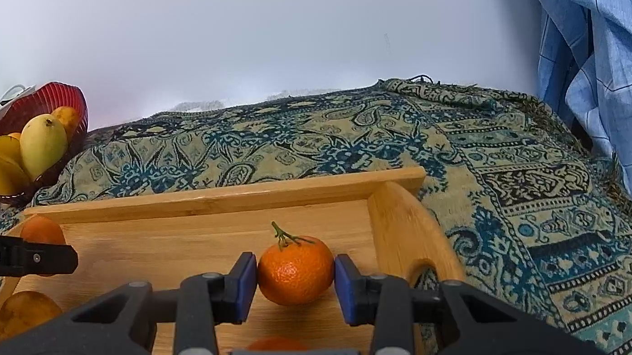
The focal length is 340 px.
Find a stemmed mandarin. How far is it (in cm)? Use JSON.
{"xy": [295, 271], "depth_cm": 13.2}
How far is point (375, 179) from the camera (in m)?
0.226
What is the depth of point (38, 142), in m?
0.335
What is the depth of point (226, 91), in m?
0.557
